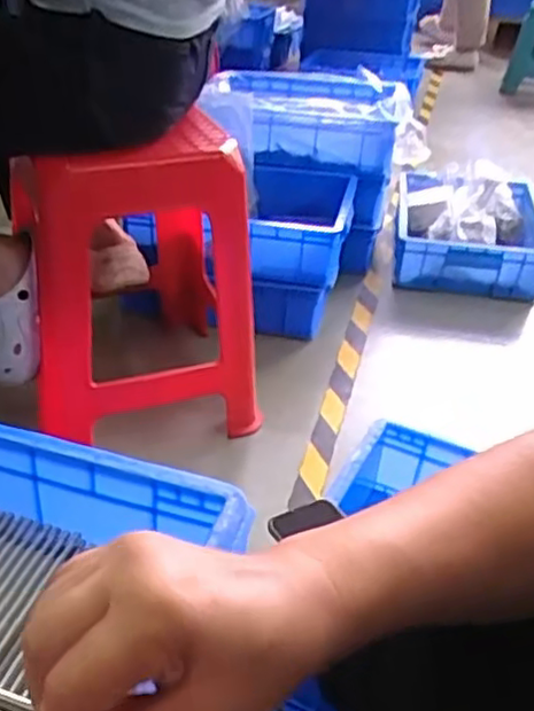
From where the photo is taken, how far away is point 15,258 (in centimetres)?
97.8

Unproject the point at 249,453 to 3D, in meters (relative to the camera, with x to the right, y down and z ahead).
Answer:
(-0.029, 0.157, 1.163)

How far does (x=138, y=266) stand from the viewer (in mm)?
1226

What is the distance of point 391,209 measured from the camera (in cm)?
199.3

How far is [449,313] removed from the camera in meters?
1.542

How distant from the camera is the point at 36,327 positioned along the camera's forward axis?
1023 mm

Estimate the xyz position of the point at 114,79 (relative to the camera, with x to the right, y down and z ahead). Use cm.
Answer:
(-17.3, -30.0, 86.4)

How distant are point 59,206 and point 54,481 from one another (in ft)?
1.691

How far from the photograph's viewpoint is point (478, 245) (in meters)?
1.596

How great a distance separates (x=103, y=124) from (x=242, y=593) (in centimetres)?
77.3

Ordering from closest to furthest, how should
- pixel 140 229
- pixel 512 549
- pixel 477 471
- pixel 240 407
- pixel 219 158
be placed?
pixel 512 549
pixel 477 471
pixel 219 158
pixel 240 407
pixel 140 229

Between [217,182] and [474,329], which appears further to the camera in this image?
[474,329]

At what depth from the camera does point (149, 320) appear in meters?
1.415

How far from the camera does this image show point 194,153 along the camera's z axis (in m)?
0.985

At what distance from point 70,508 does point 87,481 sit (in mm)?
34

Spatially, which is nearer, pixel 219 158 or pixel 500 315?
pixel 219 158

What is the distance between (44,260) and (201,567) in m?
0.798

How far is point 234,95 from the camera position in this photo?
5.077ft

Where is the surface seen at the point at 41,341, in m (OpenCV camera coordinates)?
(-0.319, -0.019, 1.033)

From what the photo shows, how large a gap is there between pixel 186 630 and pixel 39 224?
2.690ft

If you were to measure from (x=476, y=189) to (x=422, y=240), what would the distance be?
20.0cm

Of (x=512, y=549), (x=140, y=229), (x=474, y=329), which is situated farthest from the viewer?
(x=474, y=329)

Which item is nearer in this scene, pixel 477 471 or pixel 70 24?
pixel 477 471
